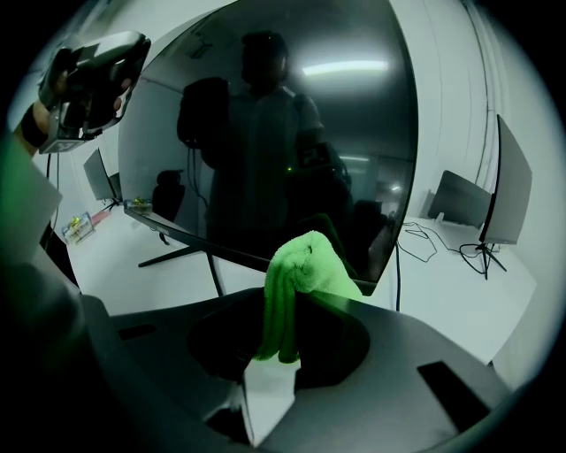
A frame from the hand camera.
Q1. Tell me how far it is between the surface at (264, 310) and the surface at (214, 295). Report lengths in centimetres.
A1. Looks like 18.4 centimeters.

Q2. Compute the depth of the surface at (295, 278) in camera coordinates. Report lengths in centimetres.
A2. I'd estimate 9.1 centimeters.

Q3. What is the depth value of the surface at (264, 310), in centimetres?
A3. 8.9 centimeters.

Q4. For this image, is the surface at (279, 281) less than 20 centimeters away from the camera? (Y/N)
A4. Y.

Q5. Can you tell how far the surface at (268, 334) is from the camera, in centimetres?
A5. Looks like 8.5 centimeters.

